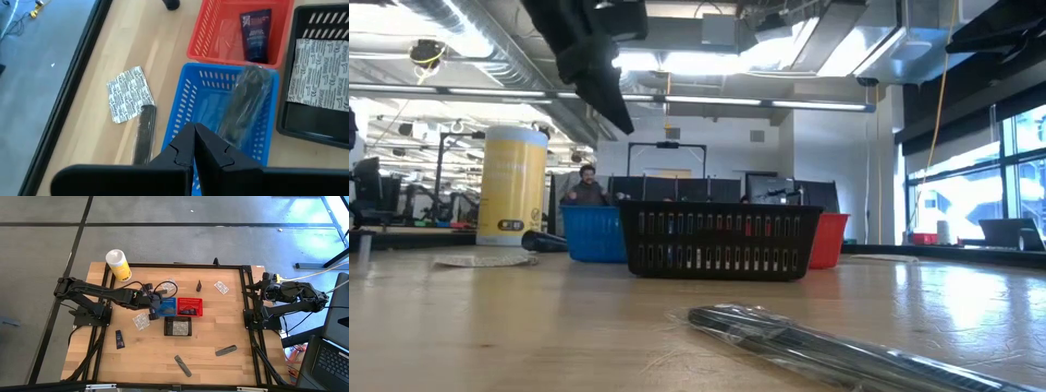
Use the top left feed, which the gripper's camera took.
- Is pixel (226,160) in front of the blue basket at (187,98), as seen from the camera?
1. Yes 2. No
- 1.
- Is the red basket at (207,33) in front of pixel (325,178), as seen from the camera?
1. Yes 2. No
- 2.
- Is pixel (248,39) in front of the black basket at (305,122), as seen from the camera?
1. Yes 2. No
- 2.
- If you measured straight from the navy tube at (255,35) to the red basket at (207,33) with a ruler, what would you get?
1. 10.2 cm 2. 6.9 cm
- 2.
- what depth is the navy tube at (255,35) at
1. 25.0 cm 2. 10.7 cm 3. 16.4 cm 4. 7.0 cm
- 1.
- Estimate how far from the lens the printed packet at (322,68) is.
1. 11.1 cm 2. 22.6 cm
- 2.
